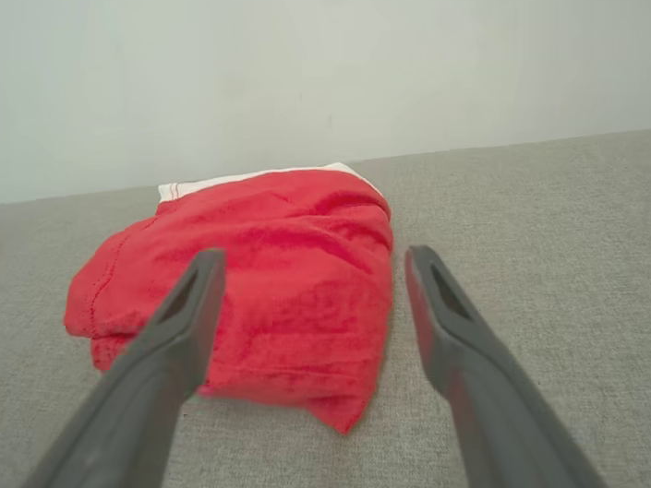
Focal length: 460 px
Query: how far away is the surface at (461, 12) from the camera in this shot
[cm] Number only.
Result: 51.4
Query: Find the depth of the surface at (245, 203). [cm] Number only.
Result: 27.8
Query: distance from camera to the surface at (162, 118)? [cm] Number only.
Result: 65.5
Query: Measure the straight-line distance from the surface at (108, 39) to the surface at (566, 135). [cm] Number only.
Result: 61.2
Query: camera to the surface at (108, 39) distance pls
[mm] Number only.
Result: 612
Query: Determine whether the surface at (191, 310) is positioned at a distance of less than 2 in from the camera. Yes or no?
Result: No
